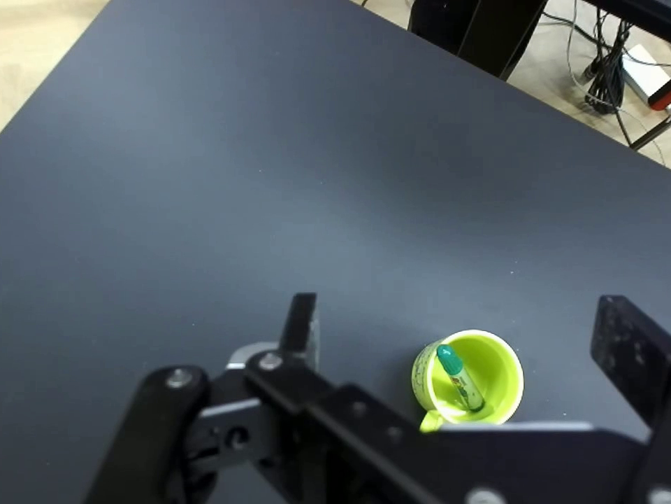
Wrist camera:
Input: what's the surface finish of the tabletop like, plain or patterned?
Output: plain, with a few tiny specks
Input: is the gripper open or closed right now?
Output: The gripper is open, with its fingers spread wide apart.
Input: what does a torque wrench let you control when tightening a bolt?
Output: the tightening torque
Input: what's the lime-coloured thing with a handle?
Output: a cup
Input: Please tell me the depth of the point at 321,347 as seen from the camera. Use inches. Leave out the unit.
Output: 21.4
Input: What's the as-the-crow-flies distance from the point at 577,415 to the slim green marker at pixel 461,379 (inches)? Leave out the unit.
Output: 6.7
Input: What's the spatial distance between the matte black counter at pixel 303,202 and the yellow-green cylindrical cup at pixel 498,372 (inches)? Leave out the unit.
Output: 10.8
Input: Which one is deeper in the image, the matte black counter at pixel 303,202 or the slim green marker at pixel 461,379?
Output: matte black counter
